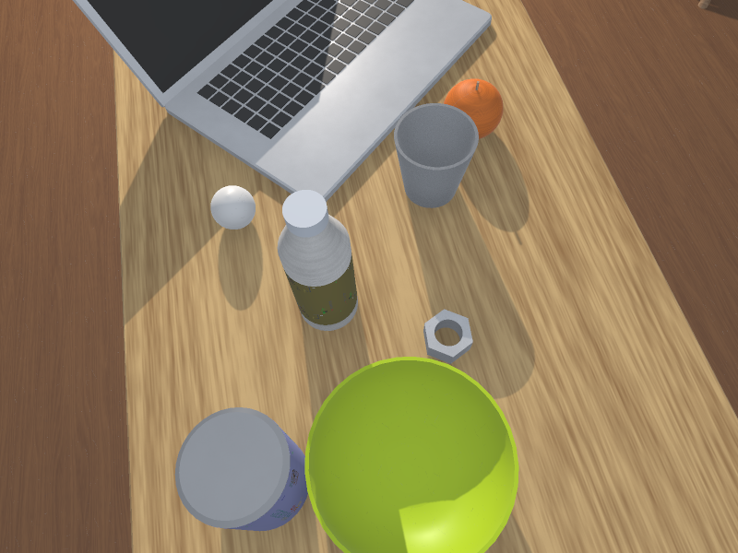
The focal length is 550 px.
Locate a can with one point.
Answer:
[241, 472]

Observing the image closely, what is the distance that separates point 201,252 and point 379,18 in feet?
1.165

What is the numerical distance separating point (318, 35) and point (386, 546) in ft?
1.796

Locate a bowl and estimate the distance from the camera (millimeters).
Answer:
[411, 461], 449 millimeters

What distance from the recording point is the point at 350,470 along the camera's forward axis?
0.444 meters

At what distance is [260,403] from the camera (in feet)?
1.569

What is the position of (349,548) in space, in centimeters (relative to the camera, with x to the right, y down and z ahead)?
(-1.4, 19.2, 38.8)

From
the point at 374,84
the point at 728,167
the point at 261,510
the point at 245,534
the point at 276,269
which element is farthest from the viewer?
the point at 728,167

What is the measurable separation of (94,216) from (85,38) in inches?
27.35

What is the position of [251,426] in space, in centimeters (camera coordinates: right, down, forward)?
(-7.7, 9.8, 36.1)

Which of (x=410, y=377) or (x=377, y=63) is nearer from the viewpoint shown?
(x=410, y=377)

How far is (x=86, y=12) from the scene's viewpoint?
1.802 ft

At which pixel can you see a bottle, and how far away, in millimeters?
(317,262), 394 millimeters

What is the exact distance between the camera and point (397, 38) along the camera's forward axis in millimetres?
647

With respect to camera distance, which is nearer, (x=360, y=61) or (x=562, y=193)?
(x=562, y=193)

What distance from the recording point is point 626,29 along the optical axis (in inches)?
67.25

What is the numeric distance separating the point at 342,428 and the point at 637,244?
0.331m

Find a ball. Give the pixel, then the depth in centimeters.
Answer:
(232, 207), 52.0 centimeters

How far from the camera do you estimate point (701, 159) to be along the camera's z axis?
148.9cm

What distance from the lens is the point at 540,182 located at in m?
0.567

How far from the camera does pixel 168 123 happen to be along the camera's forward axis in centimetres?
61.7
